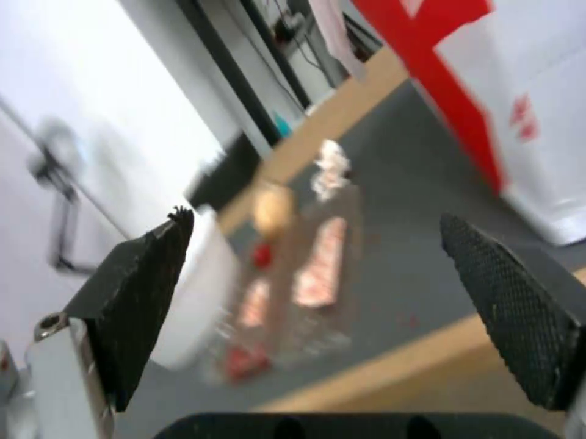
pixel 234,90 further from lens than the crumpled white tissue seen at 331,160 yep
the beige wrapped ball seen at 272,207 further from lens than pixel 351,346 yep
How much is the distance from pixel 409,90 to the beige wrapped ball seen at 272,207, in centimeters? approx. 27.3 cm
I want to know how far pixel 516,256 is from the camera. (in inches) approx. 3.4 in
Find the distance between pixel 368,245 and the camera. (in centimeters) approx. 35.9 cm
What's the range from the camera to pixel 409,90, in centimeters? approx. 49.5 cm
